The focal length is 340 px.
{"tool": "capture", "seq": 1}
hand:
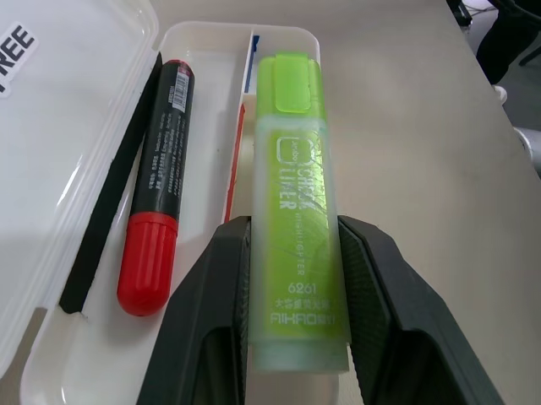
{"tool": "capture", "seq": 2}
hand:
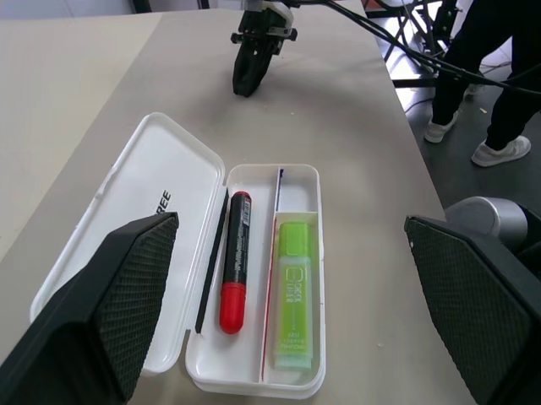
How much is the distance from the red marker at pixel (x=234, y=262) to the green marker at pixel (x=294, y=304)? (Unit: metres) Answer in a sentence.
As the crow flies, the red marker at pixel (x=234, y=262) to the green marker at pixel (x=294, y=304) is 0.05 metres.
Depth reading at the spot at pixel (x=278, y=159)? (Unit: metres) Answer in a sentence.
The scene depth at the spot at pixel (x=278, y=159) is 0.34 metres.
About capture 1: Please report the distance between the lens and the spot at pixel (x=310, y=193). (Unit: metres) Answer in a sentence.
The estimated depth of the spot at pixel (x=310, y=193) from the camera is 0.09 metres.
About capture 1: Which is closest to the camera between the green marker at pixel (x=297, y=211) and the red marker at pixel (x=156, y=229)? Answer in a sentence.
Between the green marker at pixel (x=297, y=211) and the red marker at pixel (x=156, y=229), the one closer to the camera is the green marker.
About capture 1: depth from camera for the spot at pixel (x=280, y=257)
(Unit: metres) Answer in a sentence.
The spot at pixel (x=280, y=257) appears at a camera distance of 0.08 metres.
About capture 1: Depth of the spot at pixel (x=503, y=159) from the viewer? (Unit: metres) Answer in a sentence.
The camera's distance to the spot at pixel (x=503, y=159) comes out to 0.17 metres.
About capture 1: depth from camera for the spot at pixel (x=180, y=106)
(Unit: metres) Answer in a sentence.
The scene depth at the spot at pixel (x=180, y=106) is 0.15 metres.
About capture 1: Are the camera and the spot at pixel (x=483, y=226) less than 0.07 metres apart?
No
